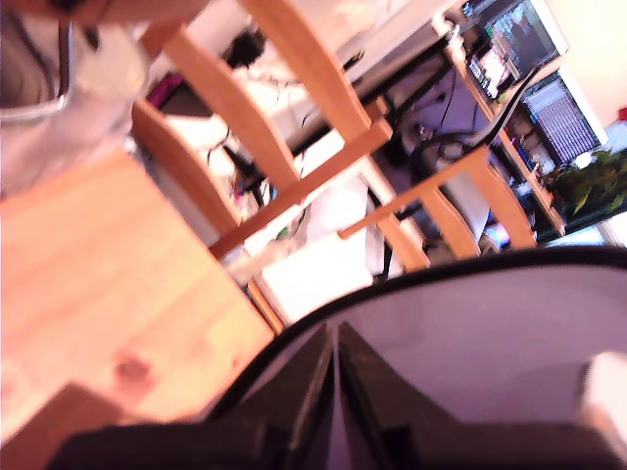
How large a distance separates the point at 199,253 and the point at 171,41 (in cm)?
34.4

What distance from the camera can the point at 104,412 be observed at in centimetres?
34.4

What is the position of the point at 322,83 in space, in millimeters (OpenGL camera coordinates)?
(8, 206, -611)

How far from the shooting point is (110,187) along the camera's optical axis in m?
0.432

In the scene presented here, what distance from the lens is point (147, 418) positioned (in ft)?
1.206

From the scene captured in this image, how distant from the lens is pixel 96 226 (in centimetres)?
40.2

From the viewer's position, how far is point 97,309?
37.0 centimetres

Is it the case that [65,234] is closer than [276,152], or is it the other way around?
[65,234]

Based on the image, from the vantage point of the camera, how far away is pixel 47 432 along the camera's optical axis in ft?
1.011

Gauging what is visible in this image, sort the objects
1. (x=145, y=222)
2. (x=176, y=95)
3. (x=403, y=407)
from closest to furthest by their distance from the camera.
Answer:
(x=403, y=407)
(x=145, y=222)
(x=176, y=95)

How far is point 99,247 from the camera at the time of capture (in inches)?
15.56

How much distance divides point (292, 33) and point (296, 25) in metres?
0.011

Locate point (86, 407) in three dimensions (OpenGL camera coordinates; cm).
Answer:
(-17.3, -13.1, -33.5)

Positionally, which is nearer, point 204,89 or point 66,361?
point 66,361

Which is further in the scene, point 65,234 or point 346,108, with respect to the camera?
point 346,108

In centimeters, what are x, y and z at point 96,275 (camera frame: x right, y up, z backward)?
(-18.9, -3.6, -38.2)

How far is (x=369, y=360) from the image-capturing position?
0.104 metres

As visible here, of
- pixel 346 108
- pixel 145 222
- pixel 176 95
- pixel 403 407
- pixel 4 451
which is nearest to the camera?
pixel 403 407

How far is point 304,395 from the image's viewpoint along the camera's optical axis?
89 mm

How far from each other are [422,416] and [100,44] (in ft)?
1.221

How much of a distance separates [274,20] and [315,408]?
0.605m

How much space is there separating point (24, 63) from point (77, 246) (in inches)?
6.04
